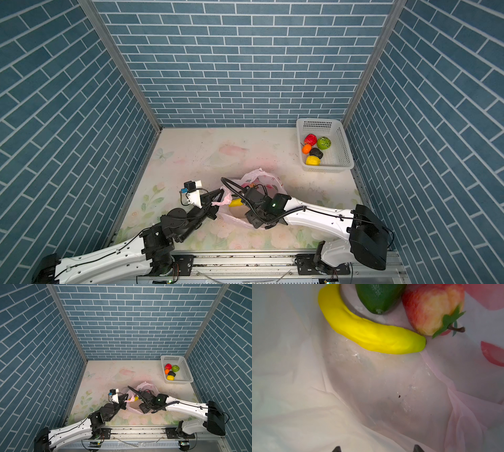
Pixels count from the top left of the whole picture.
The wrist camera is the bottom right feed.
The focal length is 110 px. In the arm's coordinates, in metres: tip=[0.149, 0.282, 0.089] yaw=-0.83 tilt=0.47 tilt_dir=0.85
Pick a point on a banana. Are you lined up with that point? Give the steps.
Banana: pixel (369, 333)
Going straight down, the gripper lands at: (376, 421)
Offset right in the picture ≈ -0.011 m
Offset up in the picture ≈ 0.114 m
Picture right, in the arm's axes = (cos(yaw), sin(yaw)) = (cos(-0.83), sin(-0.83)) = (0.675, -0.738)
Picture up, in the arm's axes = (-sin(yaw), cos(yaw)) = (0.738, 0.675)
Move = offset right × picture right + offset up × picture up = -0.011 × (0.675, -0.738) + 0.114 × (0.738, 0.675) = (0.077, 0.085) m
Target = tip + move = (0.149, 0.282) + (0.077, 0.085) = (0.226, 0.367) m
Distance to move = √(0.077² + 0.085²) = 0.115 m
Lined up (within 0.02 m)? 0.115 ≥ 0.02, so no
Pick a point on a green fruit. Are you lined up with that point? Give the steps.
Green fruit: pixel (377, 294)
Going straight down, the gripper lands at: (376, 421)
Offset right in the picture ≈ 0.002 m
Offset up in the picture ≈ 0.150 m
Picture right, in the arm's axes = (cos(yaw), sin(yaw)) = (cos(-0.83), sin(-0.83)) = (0.675, -0.738)
Picture up, in the arm's axes = (-sin(yaw), cos(yaw)) = (0.738, 0.675)
Move = offset right × picture right + offset up × picture up = 0.002 × (0.675, -0.738) + 0.150 × (0.738, 0.675) = (0.112, 0.100) m
Target = tip + move = (0.149, 0.282) + (0.112, 0.100) = (0.261, 0.382) m
Distance to move = √(0.112² + 0.100²) = 0.150 m
Lined up (within 0.02 m)? 0.150 ≥ 0.02, so no
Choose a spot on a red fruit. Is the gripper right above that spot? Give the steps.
Red fruit: pixel (433, 306)
Going straight down, the gripper lands at: (376, 421)
Offset right in the picture ≈ 0.064 m
Offset up in the picture ≈ 0.132 m
Picture right, in the arm's axes = (cos(yaw), sin(yaw)) = (cos(-0.83), sin(-0.83)) = (0.675, -0.738)
Picture up, in the arm's axes = (-sin(yaw), cos(yaw)) = (0.738, 0.675)
Move = offset right × picture right + offset up × picture up = 0.064 × (0.675, -0.738) + 0.132 × (0.738, 0.675) = (0.141, 0.042) m
Target = tip + move = (0.149, 0.282) + (0.141, 0.042) = (0.290, 0.324) m
Distance to move = √(0.141² + 0.042²) = 0.147 m
Lined up (within 0.02 m)? 0.147 ≥ 0.02, so no
